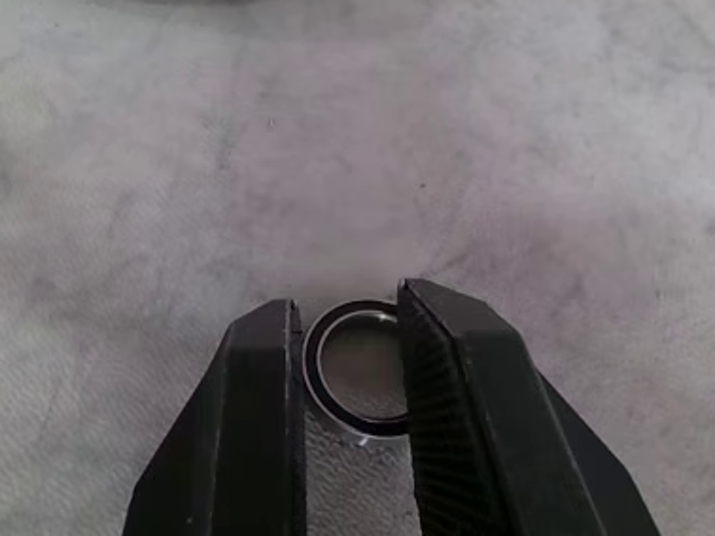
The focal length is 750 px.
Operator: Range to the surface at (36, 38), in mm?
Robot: It's 125 mm away.
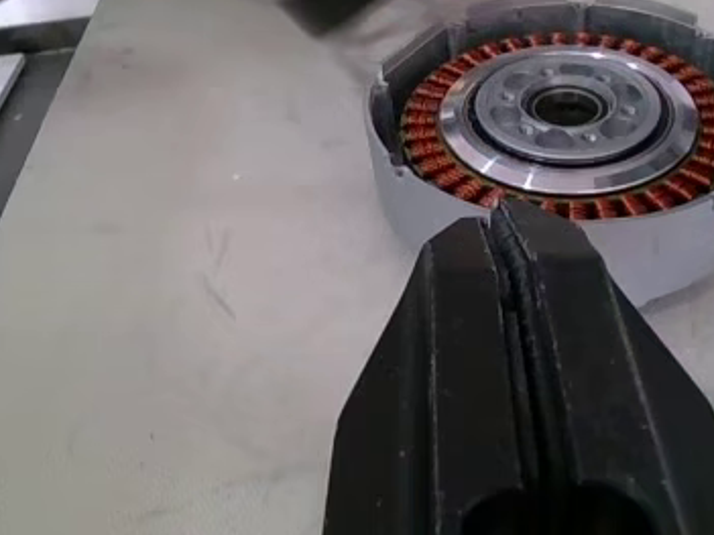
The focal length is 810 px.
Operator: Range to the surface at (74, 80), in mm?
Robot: It's 278 mm away.
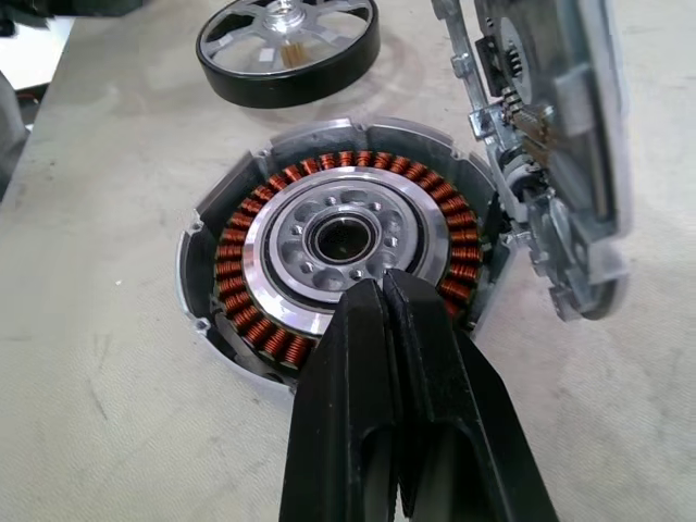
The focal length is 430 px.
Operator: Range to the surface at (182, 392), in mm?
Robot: It's 134 mm away.
